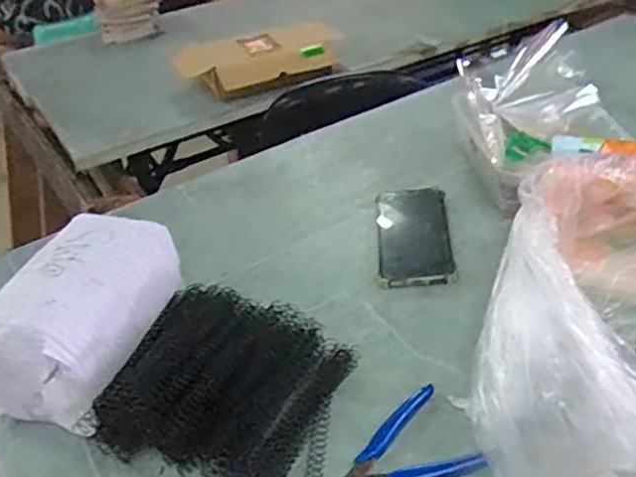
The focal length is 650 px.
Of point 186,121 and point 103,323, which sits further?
point 186,121

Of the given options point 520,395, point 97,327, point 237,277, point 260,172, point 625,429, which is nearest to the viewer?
point 625,429

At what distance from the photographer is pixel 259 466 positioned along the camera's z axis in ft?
1.625

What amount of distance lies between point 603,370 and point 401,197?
1.371 feet

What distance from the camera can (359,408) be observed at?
1.743ft

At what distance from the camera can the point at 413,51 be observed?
5.443 ft

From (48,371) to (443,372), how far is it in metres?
0.326

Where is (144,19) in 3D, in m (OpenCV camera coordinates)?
(-0.608, -0.770, 2.293)

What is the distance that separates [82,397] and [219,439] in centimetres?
11.5

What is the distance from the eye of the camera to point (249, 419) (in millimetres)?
531

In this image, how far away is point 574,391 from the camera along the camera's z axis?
434mm

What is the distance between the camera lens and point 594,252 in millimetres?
586

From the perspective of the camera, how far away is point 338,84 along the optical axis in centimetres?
139.4

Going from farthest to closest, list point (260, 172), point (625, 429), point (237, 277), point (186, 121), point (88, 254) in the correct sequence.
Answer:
point (186, 121)
point (260, 172)
point (237, 277)
point (88, 254)
point (625, 429)

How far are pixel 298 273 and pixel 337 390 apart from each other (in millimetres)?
189

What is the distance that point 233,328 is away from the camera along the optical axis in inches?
22.64

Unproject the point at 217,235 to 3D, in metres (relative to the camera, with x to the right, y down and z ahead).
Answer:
(-0.123, -0.004, 0.796)

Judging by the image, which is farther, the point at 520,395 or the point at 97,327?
the point at 97,327

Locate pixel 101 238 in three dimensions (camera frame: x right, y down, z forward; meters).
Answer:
(-0.206, 0.000, 0.625)

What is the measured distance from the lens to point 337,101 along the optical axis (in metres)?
1.392

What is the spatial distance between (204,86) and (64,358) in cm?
109.2

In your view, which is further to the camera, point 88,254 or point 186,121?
point 186,121

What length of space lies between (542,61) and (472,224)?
27.9 cm
